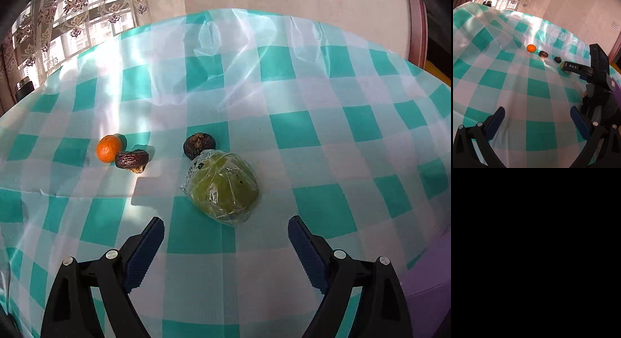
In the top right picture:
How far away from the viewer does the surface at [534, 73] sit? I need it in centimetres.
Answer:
23.1 centimetres
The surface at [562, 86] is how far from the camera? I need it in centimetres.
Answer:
23.7 centimetres
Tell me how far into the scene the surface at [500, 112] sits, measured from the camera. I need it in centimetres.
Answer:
9.4 centimetres
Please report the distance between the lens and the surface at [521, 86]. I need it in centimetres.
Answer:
17.9 centimetres
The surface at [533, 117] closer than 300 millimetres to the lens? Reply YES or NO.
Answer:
YES
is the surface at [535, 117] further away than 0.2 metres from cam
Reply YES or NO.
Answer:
NO
